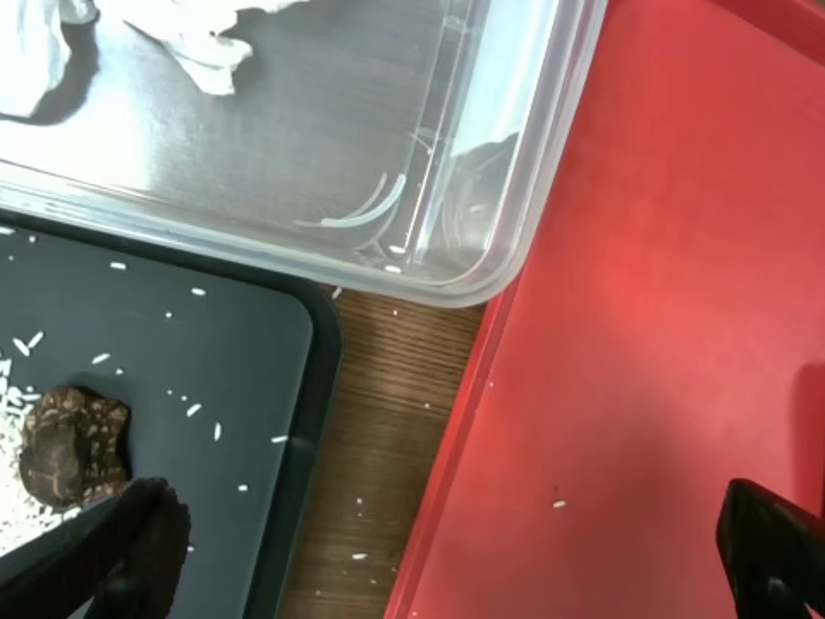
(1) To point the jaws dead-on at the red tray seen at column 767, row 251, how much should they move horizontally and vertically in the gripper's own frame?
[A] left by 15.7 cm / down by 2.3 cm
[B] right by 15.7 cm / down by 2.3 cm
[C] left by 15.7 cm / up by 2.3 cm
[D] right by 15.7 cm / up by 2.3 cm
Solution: [B] right by 15.7 cm / down by 2.3 cm
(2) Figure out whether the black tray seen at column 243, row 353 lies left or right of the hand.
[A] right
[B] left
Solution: [B] left
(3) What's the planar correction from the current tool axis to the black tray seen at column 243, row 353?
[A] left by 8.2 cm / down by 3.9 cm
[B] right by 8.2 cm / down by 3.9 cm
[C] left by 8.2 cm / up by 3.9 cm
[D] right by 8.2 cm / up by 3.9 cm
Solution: [A] left by 8.2 cm / down by 3.9 cm
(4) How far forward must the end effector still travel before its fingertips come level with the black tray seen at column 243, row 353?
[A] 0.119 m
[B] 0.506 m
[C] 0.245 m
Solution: [A] 0.119 m
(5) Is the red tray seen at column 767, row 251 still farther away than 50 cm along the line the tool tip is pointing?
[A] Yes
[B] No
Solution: [B] No
